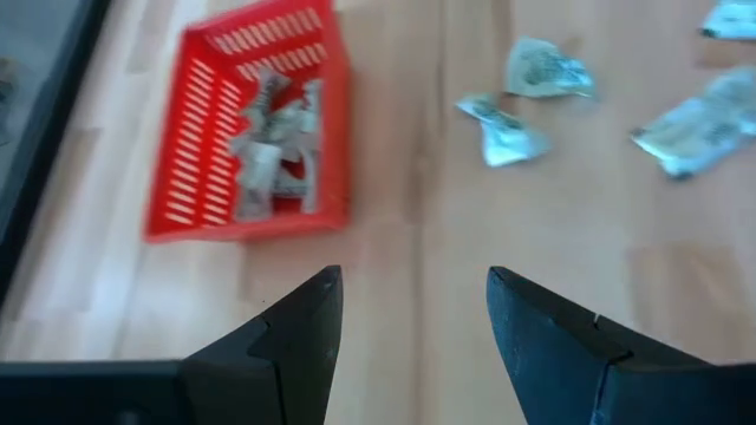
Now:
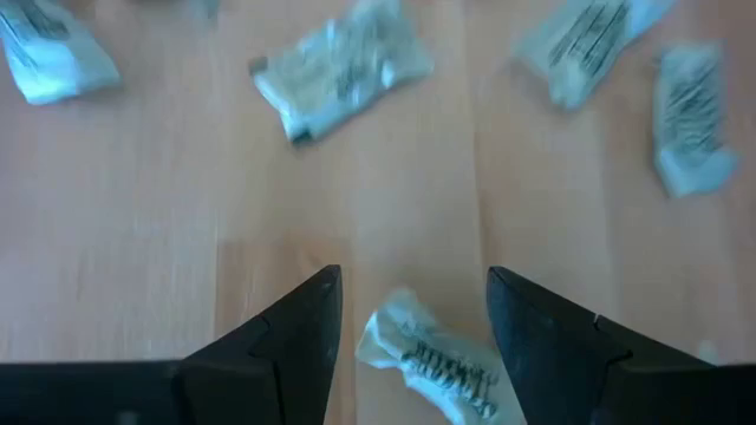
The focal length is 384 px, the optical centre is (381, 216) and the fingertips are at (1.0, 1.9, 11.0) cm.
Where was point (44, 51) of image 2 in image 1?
[511, 137]
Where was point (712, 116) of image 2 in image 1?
out of view
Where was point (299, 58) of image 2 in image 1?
[670, 123]
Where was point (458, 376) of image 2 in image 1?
out of view
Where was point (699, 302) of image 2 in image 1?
out of view
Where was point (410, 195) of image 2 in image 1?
out of view
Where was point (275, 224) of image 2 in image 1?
[668, 237]
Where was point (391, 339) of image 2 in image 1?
out of view
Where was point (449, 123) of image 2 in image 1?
out of view
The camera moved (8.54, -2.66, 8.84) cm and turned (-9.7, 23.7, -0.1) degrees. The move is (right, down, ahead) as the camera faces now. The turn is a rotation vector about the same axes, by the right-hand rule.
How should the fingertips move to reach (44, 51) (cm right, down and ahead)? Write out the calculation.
Same point in image 1: (511, 137)
Lens distortion: small
Corrected for the turn = (511, 137) rotated by (9.7, -23.7, 0.1) degrees = (349, 71)
Disparity in x = 349 − 44 = 305 px
Pixels from centre = 349 − 381 = -32 px
Depth = (focal length × move right − pixels from centre × move ahead) ÷ disparity = (384 × 8.54 − (-32) × 8.84) ÷ 305 = (3279.36 − (-282.88)) ÷ 305 = 3562.24 ÷ 305 = 11.7 cm
Right of the camera ≈ -10.4 cm
Down from the camera ≈ -5.1 cm
Offset = (right, down, depth) − fingertips = (-10.4, -5.1, 11.7) − (1.0, 1.9, 11.0) = (-11.4, -7.0, 0.7) cm
Is that point where the fingertips would close? no
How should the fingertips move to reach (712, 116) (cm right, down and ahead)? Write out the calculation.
Same point in image 1: out of view, so can't triangulate
Depth by eye ≈ 13.1 cm
Right of the camera ≈ 11.5 cm
Down from the camera ≈ -3.5 cm
Offset = (right, down, depth) − fingertips = (11.5, -3.5, 13.1) − (1.0, 1.9, 11.0) = (10.5, -5.4, 2.1) cm
Is that point where the fingertips would close? no
